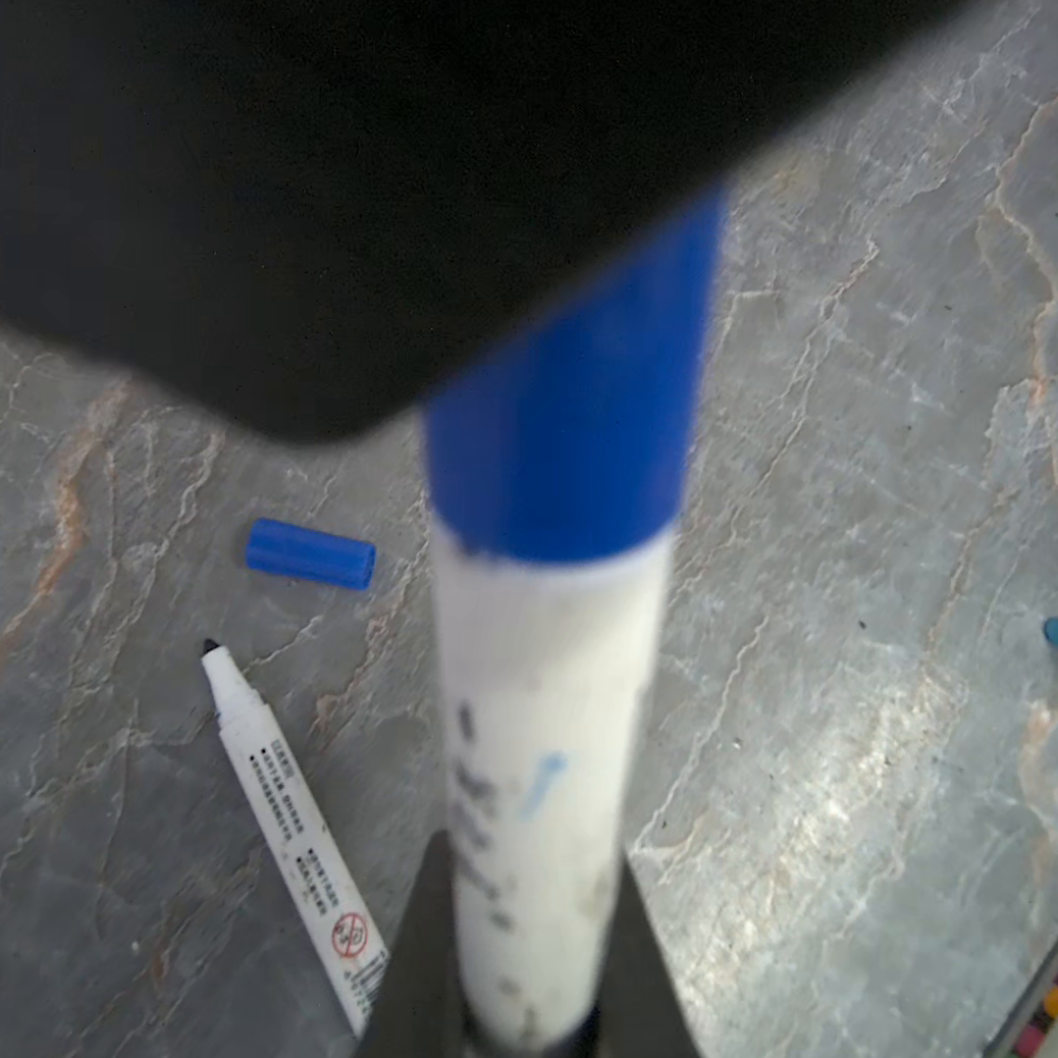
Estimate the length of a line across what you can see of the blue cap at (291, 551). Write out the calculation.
Actual span ≈ 3.5 cm
Edges: (248, 541), (372, 570)
Apparent span = √((372 - 248)² + (570 - 541)²) = 127 px
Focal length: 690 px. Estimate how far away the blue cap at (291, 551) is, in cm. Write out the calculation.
Distance = focal length · actual span / apparent span = 690 · 3.5 / 127 = 19.0 cm
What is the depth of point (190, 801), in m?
0.184
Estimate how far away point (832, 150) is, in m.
0.247
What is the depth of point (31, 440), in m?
0.212
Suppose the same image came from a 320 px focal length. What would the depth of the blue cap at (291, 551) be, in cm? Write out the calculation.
Distance = focal length · actual span / apparent span = 320 · 3.5 / 127 = 8.8 cm
